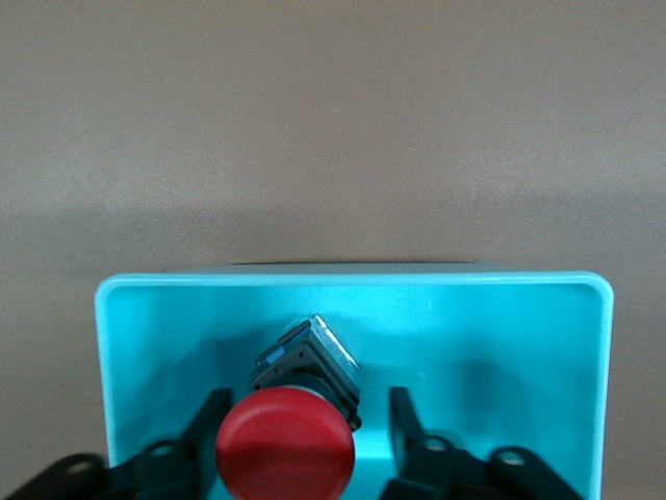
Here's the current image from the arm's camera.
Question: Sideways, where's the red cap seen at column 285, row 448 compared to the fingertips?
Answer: Close to 3mm left.

